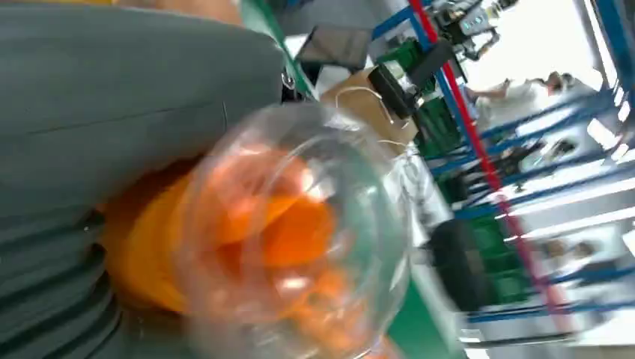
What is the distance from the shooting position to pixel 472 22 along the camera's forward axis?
118.75 inches
